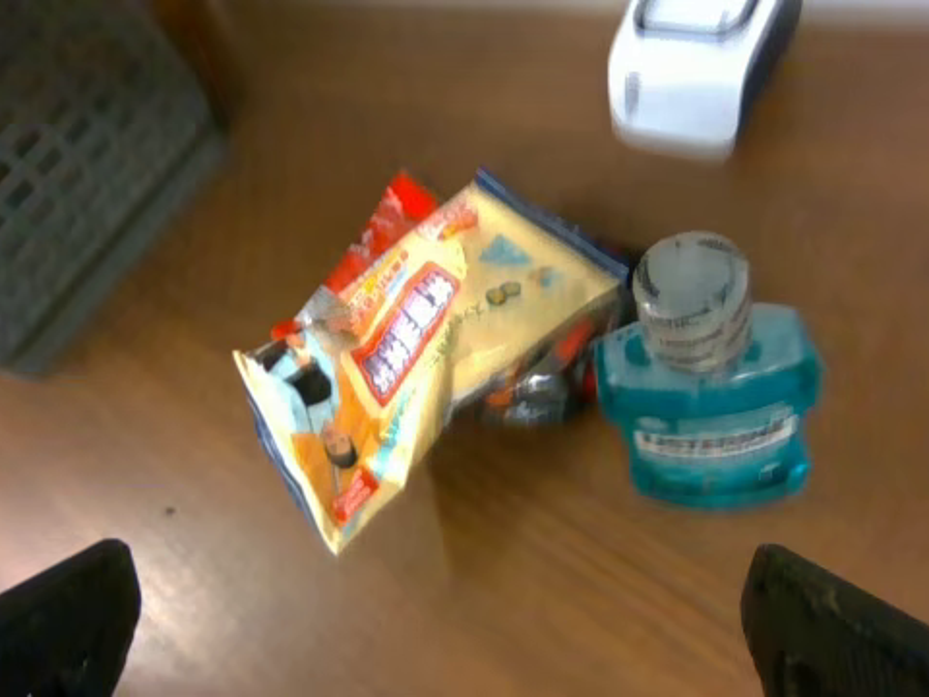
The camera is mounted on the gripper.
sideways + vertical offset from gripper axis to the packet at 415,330 The gripper should go 1.4 centimetres left and 6.8 centimetres down.
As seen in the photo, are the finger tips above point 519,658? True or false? True.
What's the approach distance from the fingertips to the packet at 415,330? Looks like 25.6 centimetres.
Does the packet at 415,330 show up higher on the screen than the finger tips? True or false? True.
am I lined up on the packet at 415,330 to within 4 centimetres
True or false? false
